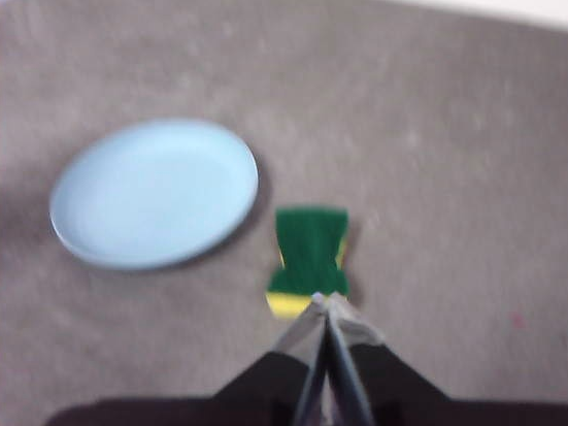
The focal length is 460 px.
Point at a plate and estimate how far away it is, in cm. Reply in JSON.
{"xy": [156, 192], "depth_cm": 48.1}
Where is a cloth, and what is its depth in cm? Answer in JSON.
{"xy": [310, 246], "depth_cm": 40.3}
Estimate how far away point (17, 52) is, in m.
0.68
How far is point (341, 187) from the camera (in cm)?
49.3
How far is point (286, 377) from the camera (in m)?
0.09
